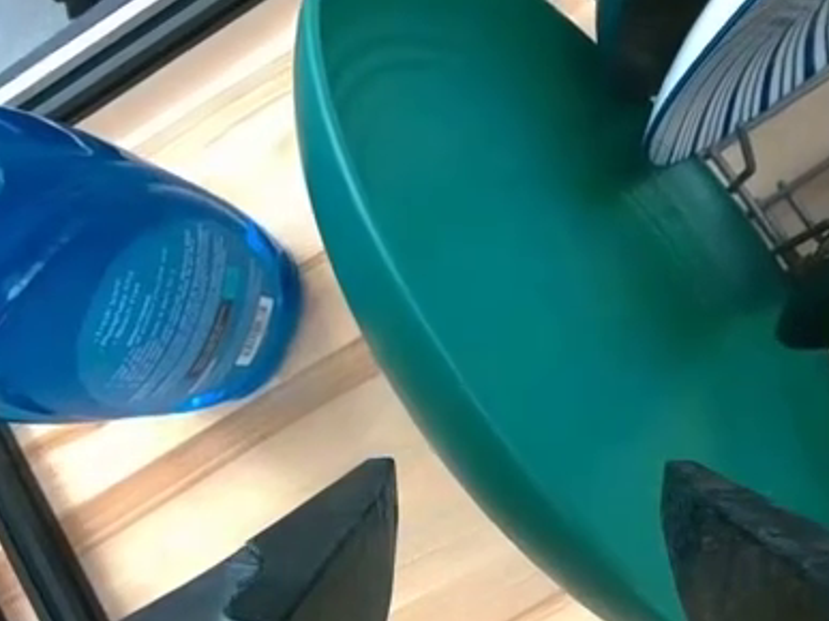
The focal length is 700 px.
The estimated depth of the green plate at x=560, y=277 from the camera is 8 inches.
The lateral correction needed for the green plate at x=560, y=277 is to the right.
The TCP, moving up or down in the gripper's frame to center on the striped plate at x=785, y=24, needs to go 3 inches up.
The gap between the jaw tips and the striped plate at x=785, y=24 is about 7 inches.
